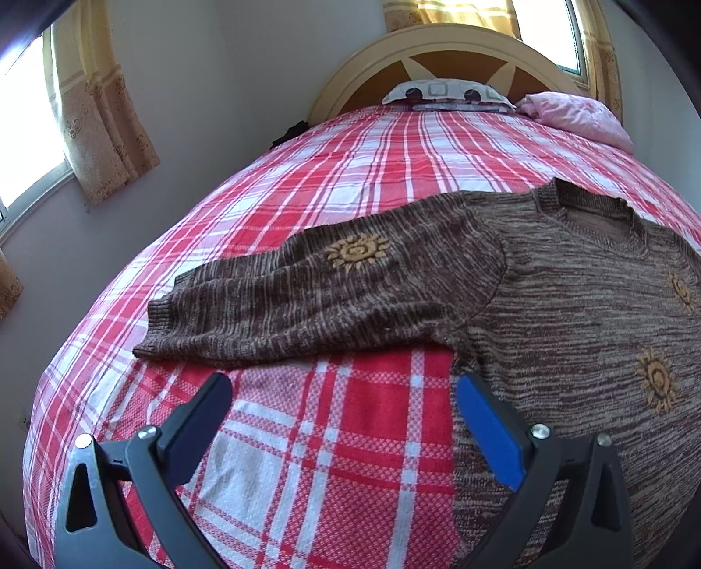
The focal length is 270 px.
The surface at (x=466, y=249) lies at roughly 189mm from the camera.
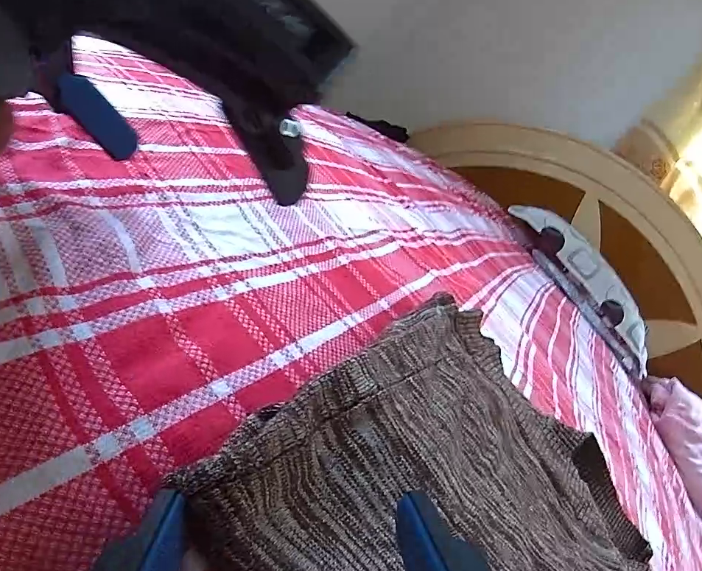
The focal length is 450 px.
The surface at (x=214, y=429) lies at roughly 143mm from the camera.
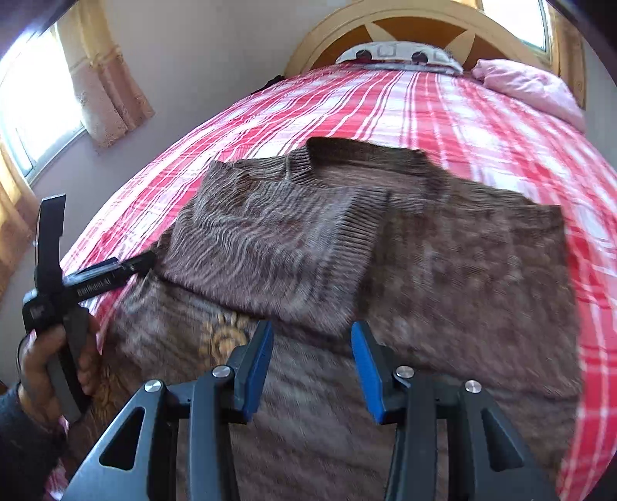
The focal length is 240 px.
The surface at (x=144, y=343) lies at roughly 165mm from the camera.
